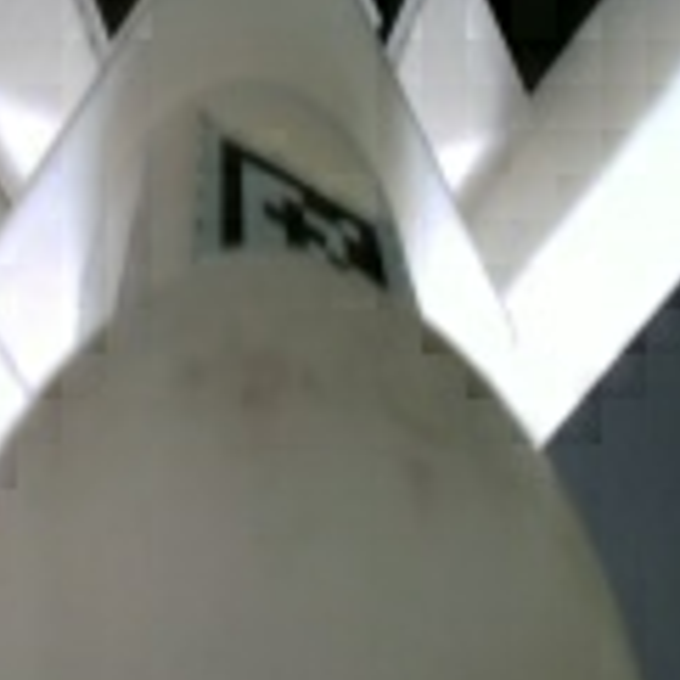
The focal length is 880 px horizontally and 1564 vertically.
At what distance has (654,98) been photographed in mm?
163

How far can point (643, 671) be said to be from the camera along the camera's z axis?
0.778 feet

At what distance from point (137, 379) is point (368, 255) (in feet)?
0.162

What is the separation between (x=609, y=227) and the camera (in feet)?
0.545

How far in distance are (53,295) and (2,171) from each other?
0.176 feet

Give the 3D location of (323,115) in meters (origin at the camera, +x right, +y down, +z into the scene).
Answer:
(-0.002, -0.017, 0.118)

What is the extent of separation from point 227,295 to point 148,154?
0.165 ft

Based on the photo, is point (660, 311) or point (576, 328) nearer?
point (576, 328)

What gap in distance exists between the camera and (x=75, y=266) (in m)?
0.121

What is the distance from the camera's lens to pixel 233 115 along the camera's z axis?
111mm

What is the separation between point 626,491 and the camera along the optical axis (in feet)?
0.725

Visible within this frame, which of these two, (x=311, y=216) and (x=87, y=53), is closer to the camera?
(x=311, y=216)

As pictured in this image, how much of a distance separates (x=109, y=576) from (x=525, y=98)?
0.144 m

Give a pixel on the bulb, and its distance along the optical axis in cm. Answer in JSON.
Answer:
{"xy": [261, 564], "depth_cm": 5.2}

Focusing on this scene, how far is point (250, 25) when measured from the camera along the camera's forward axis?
0.117 metres

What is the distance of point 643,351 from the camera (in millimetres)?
211

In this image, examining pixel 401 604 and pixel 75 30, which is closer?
pixel 401 604

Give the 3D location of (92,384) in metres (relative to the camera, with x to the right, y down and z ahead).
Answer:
(-0.017, 0.002, 0.060)
